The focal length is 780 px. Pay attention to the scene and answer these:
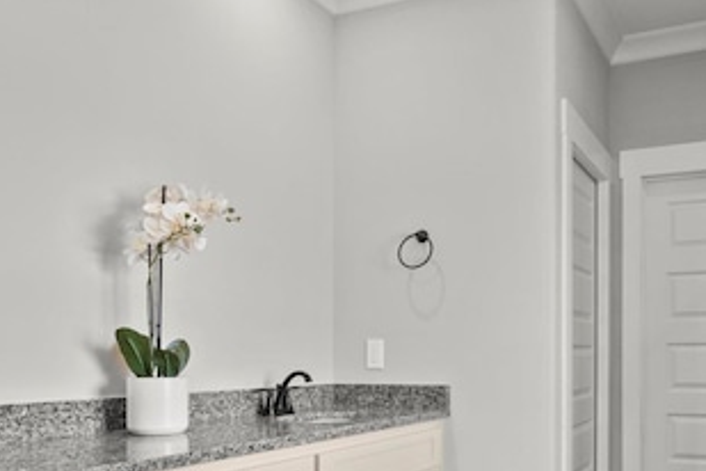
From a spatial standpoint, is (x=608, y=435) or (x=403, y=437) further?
(x=608, y=435)

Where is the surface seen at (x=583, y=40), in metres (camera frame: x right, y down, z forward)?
(1.04, -0.87, 3.47)

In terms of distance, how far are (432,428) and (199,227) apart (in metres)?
1.19

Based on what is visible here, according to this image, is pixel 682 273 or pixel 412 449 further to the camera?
pixel 682 273

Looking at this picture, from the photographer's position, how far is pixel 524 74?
305 centimetres

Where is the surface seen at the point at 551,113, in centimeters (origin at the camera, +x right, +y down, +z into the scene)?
(77, -47, 298)

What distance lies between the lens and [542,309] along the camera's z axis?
2.89 meters

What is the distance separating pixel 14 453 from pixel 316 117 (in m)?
1.93

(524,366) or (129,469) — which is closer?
(129,469)

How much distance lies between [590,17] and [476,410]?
1841 millimetres

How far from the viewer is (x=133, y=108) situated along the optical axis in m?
2.51

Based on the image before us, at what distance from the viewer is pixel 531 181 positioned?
298cm

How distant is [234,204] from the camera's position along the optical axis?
2.88m

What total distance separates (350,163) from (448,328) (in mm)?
856

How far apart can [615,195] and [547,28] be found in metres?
1.17

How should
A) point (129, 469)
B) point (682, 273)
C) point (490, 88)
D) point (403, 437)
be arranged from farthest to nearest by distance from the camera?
1. point (682, 273)
2. point (490, 88)
3. point (403, 437)
4. point (129, 469)

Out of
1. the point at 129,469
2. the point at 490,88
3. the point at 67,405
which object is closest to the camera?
the point at 129,469

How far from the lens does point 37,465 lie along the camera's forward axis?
5.24 feet

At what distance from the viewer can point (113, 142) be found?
95.7 inches

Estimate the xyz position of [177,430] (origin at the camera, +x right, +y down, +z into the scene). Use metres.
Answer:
(-0.48, 0.55, 2.18)

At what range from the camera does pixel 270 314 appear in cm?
300

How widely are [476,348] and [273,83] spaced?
4.27 feet

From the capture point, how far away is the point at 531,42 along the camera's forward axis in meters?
3.06
